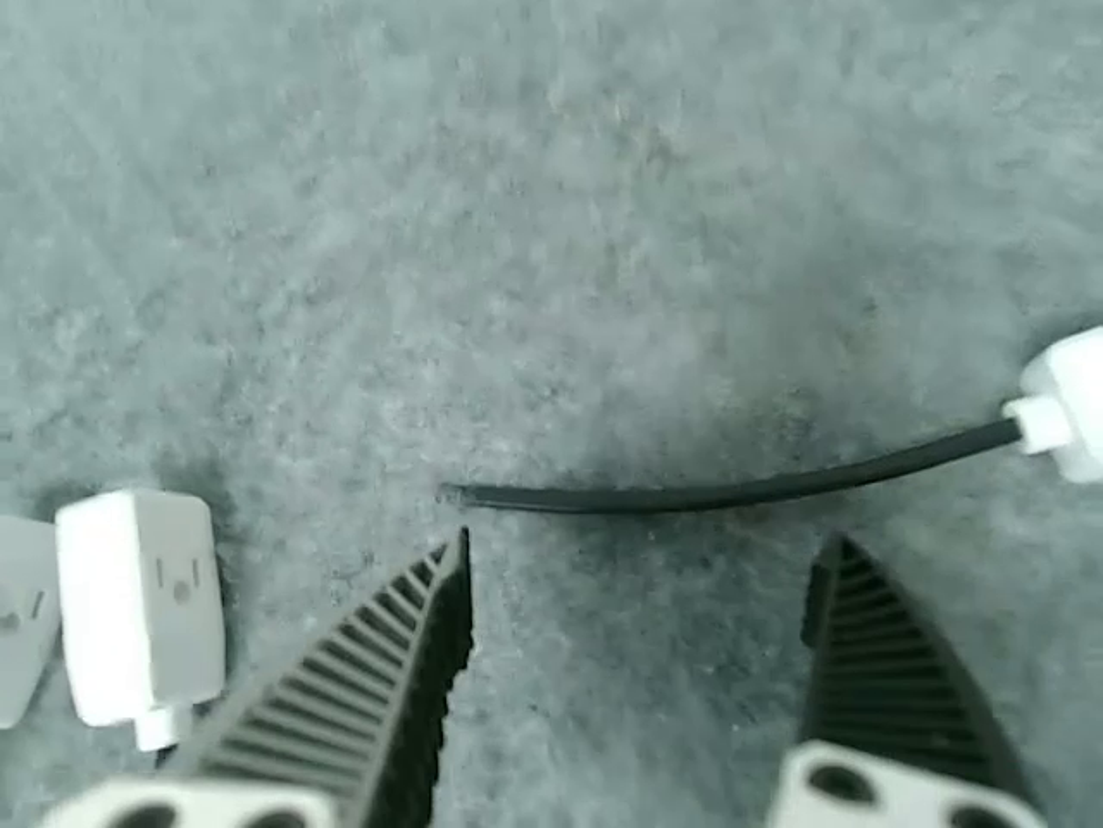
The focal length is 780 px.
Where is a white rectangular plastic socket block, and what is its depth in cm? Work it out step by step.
Pixel: (28, 556)
Endpoints: (30, 520), (30, 701)
Apparent span = 701 − 520 = 181 px
True span ≈ 3.9 cm
Depth = focal length × true span ÷ apparent span = 780 × 3.9 ÷ 181 = 16.8 cm
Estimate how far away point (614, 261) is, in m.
0.182
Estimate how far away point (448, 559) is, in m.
0.116
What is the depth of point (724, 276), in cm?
17.6
